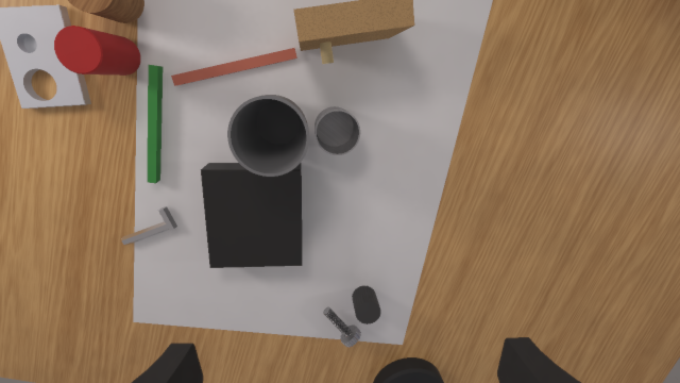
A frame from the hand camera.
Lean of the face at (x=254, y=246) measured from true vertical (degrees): 90 degrees
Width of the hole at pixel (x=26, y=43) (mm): 15 mm
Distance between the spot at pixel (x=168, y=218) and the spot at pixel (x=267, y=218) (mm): 101 mm
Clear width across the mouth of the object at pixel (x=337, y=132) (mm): 37 mm
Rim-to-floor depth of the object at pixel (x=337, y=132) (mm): 37 mm
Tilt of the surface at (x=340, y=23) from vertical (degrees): 90 degrees
